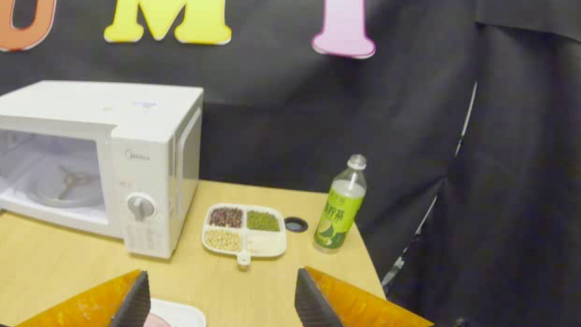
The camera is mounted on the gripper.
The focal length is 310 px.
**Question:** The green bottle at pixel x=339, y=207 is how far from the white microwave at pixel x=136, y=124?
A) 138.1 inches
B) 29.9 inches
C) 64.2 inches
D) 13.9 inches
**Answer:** D

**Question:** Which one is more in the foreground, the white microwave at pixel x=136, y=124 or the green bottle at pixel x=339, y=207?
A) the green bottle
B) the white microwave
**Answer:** B

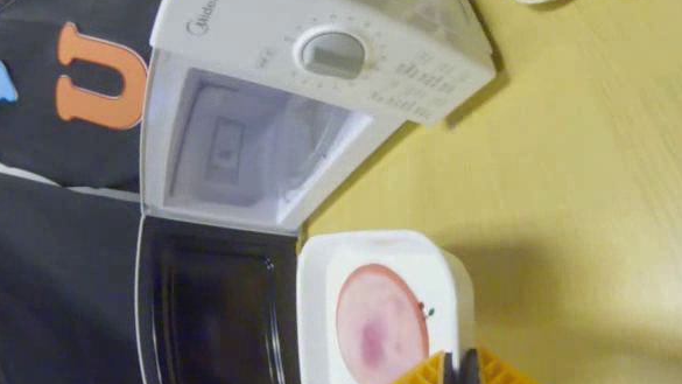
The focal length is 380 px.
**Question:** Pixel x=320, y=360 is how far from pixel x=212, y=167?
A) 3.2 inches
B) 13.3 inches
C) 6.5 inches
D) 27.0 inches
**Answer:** B

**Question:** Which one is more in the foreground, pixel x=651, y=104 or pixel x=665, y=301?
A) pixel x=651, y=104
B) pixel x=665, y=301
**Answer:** B

